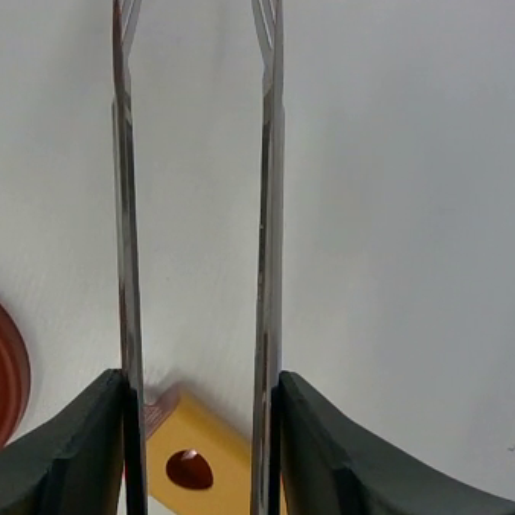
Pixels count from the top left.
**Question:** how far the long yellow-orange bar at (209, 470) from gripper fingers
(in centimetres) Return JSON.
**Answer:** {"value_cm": 16.8}

